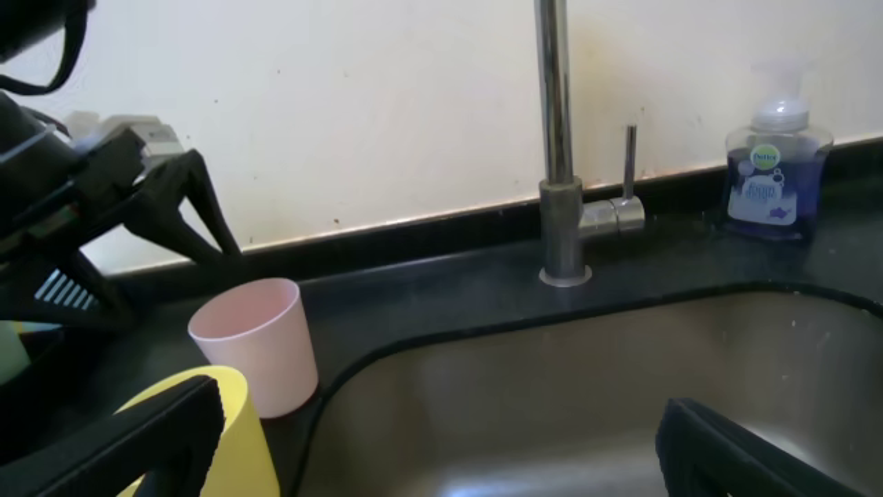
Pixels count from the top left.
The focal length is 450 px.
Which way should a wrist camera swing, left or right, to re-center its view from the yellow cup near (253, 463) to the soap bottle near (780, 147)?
right
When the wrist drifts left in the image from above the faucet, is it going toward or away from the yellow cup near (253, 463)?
toward
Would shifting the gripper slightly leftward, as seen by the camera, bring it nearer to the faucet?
no
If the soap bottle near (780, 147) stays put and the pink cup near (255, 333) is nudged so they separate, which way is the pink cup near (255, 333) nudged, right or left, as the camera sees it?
left
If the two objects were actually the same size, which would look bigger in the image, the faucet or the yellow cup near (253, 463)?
the yellow cup
